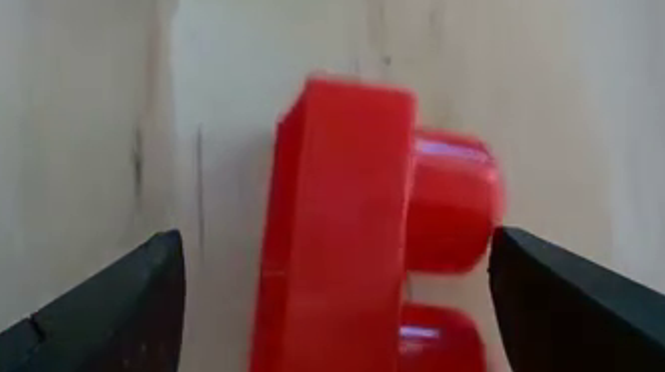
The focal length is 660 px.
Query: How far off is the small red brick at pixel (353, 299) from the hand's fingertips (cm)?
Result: 1.0 cm.
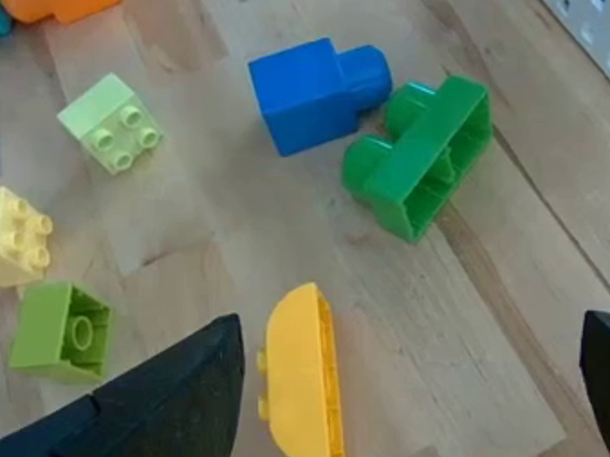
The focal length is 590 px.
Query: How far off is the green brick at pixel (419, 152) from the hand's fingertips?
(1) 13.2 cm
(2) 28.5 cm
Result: 1
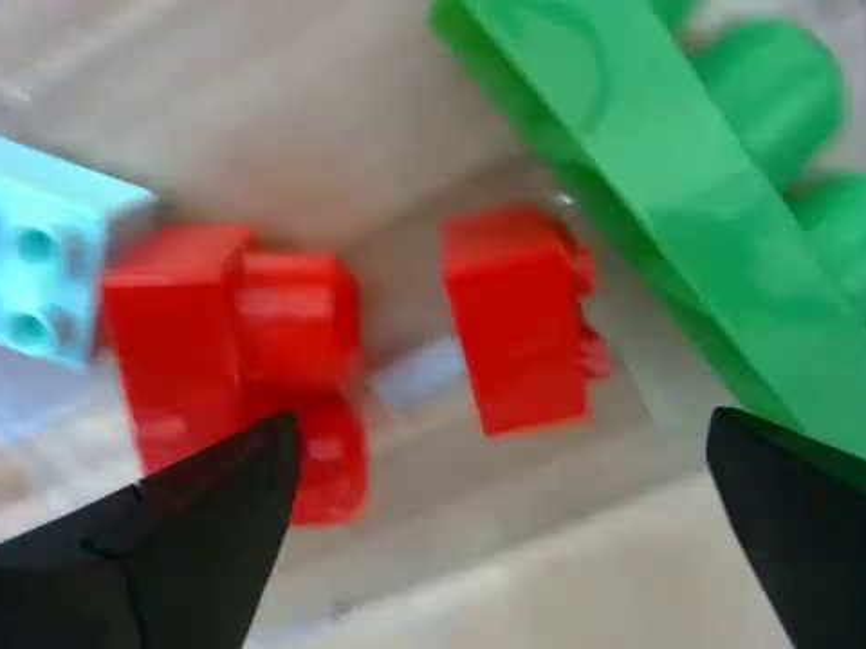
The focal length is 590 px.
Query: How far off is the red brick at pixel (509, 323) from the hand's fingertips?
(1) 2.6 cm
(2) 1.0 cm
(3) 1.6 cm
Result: 1
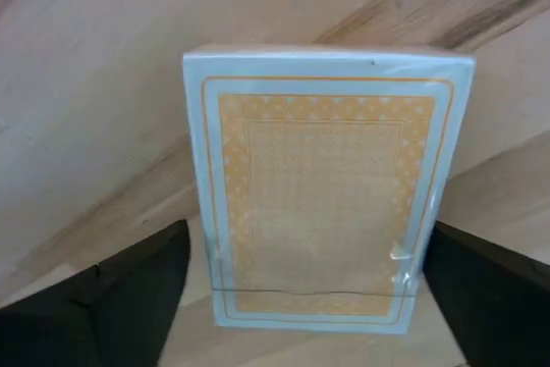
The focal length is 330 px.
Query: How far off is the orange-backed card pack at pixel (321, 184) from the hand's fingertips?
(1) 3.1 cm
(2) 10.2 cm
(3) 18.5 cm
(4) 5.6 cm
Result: 1
